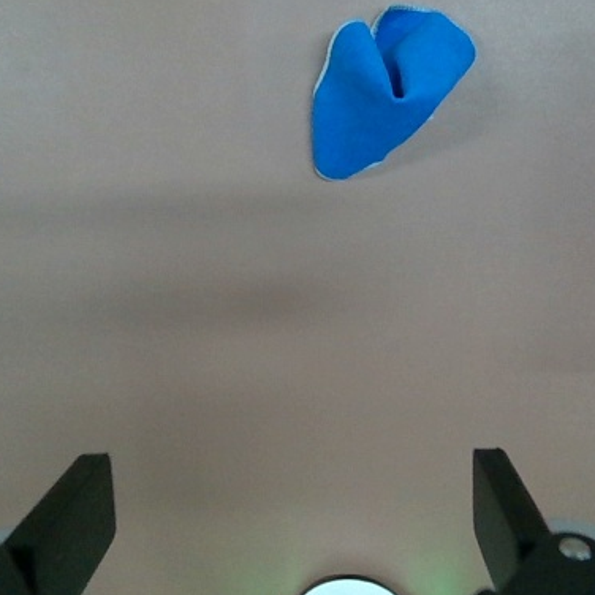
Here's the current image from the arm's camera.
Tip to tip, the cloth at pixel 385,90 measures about 178 millimetres.
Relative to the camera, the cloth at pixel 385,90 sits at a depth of 490 millimetres.
